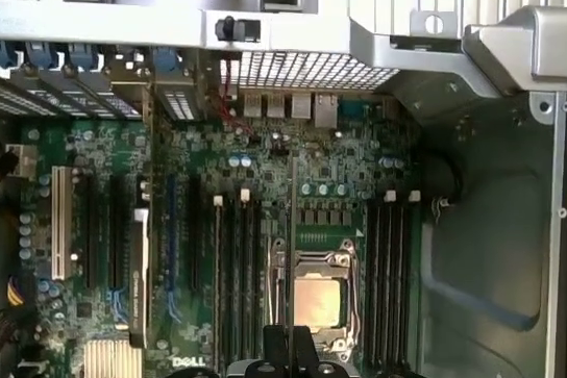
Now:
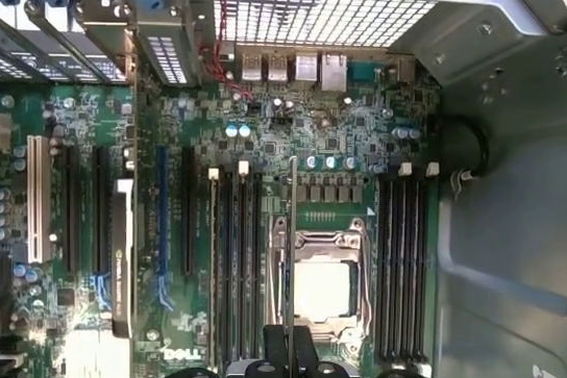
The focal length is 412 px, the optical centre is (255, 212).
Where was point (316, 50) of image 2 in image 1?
[310, 92]
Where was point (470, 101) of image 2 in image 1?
[447, 138]
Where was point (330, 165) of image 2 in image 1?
[323, 191]
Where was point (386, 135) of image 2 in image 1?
[373, 164]
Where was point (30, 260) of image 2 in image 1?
[53, 277]
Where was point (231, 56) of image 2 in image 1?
[234, 97]
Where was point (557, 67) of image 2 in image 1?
[513, 118]
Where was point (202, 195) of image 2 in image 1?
[207, 218]
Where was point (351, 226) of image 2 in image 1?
[342, 246]
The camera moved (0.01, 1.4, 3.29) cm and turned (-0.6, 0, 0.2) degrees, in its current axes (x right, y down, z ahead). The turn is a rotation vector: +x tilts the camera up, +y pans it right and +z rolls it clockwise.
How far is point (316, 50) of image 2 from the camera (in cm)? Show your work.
Same point in image 1: (310, 92)
Lens distortion: small
With the camera's turn undone = (310, 92) rotated by (0.6, 0, -0.2) degrees = (310, 87)
Parallax in y = 87 - 50 = 37 px
Pixels from centre = 87 - 212 = -125 px
Depth = (focal length * move down - pixels from centre * move ahead) / parallax = (412 * 1.4 - (-125) * 3.29) / 37 = (576.8 - (-411.25)) / 37 = 988.05 / 37 = 26.7 cm
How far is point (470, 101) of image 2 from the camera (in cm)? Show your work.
Same point in image 1: (447, 138)
Lens distortion: small
With the camera's turn undone = (447, 138) rotated by (0.6, 0, -0.2) degrees = (447, 133)
Parallax in y = 133 - 101 = 32 px
Pixels from centre = 133 - 212 = -79 px
Depth = (focal length * move down - pixels from centre * move ahead) / parallax = (412 * 1.4 - (-79) * 3.29) / 32 = (576.8 - (-259.91)) / 32 = 836.71 / 32 = 26.1 cm
